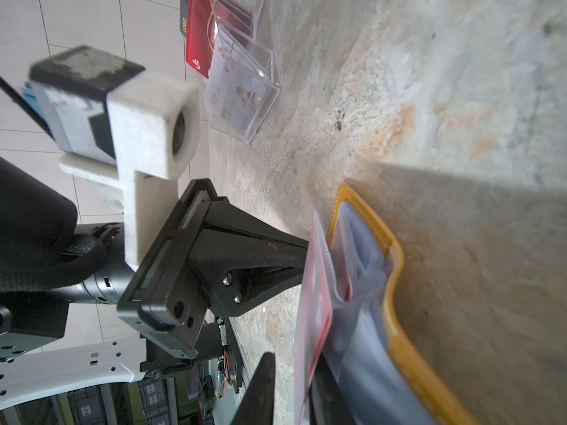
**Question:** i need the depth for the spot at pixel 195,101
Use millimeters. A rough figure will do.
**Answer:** That's 106mm.

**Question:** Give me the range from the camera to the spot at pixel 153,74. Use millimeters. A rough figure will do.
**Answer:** I'd say 94mm.

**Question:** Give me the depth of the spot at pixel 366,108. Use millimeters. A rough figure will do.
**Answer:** That's 125mm.

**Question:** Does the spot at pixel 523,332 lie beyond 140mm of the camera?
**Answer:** No.

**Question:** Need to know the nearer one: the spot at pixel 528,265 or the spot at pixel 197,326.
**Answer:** Going with the spot at pixel 528,265.

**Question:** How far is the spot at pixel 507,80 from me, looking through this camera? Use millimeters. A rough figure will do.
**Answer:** The depth is 73mm.

